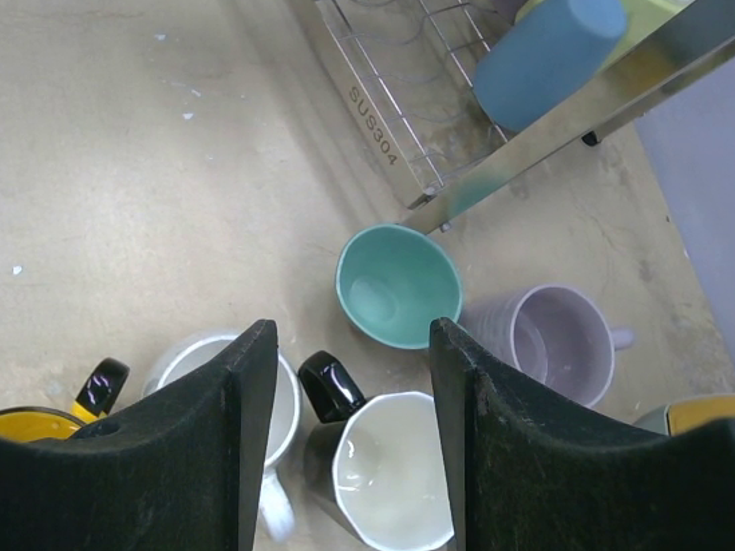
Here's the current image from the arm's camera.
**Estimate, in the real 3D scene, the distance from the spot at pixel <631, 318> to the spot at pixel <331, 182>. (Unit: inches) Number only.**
12.5

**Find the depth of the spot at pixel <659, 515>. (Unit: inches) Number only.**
1.7

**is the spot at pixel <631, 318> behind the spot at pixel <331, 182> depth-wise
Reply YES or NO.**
YES

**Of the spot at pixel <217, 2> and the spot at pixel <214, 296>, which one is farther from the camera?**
spot at pixel <217, 2>

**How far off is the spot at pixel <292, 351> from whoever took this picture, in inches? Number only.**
15.2

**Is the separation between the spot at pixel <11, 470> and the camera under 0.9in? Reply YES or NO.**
NO

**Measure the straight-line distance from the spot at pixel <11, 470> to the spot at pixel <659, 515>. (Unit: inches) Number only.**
2.0

